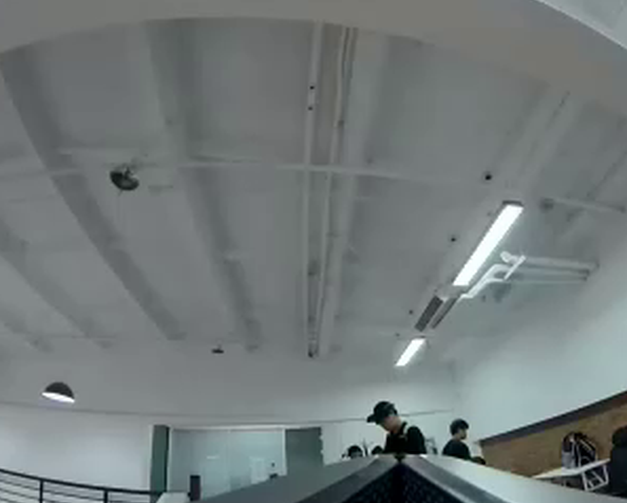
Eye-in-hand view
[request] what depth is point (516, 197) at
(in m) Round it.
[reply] 2.36 m.
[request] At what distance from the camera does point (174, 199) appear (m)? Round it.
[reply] 3.11 m.
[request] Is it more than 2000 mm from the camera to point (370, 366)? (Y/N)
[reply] Y
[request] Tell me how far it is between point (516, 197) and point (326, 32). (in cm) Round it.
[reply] My estimate is 195 cm.
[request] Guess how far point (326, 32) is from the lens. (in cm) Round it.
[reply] Approximately 184 cm.
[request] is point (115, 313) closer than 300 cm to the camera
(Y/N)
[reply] N
